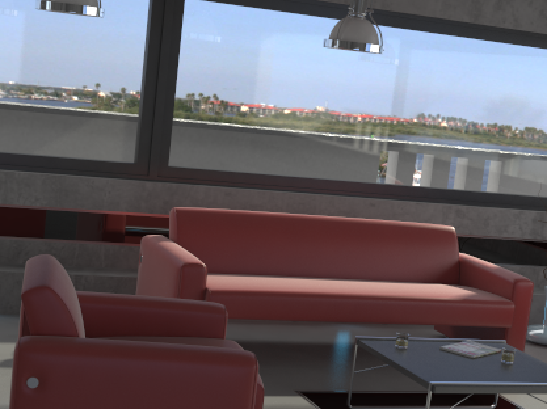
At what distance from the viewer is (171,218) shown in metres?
8.12

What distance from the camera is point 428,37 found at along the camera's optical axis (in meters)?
9.51

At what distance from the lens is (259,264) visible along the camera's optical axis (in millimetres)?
8161

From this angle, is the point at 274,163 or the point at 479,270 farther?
the point at 274,163

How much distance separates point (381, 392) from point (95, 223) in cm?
266

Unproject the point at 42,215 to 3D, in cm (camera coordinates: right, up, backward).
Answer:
(-167, -8, -849)

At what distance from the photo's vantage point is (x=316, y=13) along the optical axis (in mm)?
9086

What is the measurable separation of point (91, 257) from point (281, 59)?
83.5 inches

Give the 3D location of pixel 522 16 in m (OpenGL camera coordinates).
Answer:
(2.05, 1.55, -9.61)

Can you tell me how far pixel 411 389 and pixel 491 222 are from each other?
2.84 metres

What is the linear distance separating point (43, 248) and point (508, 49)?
4.18 metres

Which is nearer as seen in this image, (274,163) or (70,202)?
(70,202)

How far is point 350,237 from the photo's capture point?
27.7 feet

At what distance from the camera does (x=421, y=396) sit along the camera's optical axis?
722 centimetres

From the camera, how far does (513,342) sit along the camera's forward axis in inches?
320

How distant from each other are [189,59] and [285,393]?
119 inches

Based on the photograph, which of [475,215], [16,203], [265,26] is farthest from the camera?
[475,215]

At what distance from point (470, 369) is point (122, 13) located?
3931 mm

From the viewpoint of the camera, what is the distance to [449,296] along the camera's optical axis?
787cm

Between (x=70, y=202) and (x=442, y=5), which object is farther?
(x=442, y=5)

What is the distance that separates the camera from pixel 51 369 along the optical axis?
485 cm

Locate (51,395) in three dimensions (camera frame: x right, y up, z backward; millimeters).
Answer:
(-927, -800, -4868)

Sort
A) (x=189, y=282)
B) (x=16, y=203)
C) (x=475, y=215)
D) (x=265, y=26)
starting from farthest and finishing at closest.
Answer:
1. (x=475, y=215)
2. (x=265, y=26)
3. (x=16, y=203)
4. (x=189, y=282)
